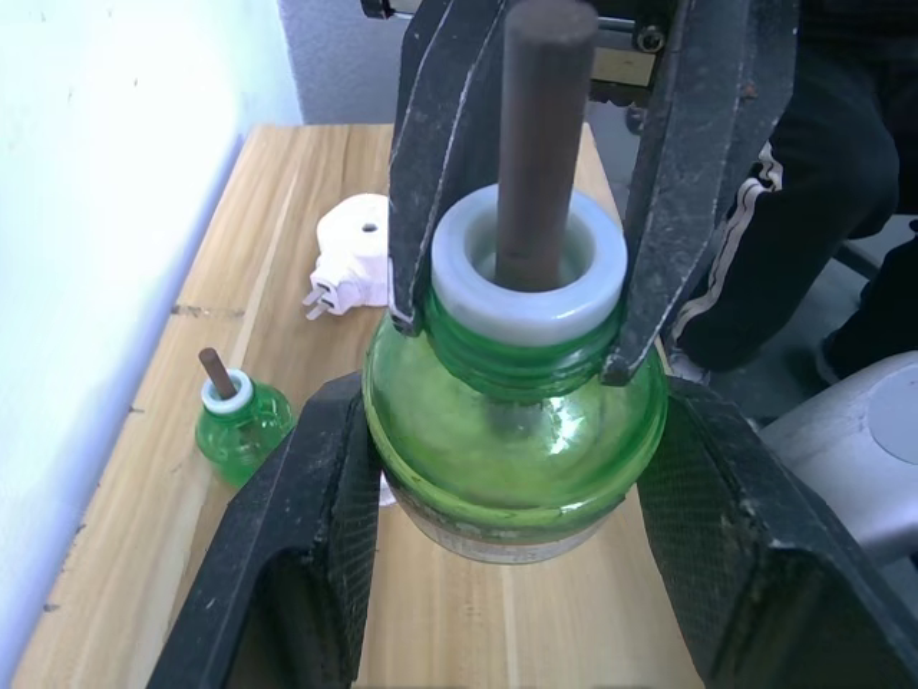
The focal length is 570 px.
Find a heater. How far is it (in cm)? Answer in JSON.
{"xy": [352, 269], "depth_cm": 31.6}
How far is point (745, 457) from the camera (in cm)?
6.5
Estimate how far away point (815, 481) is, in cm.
31.7
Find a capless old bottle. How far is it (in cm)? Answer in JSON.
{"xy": [241, 425], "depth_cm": 24.5}
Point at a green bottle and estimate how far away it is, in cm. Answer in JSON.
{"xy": [515, 444], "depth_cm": 6.8}
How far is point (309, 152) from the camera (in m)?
0.456
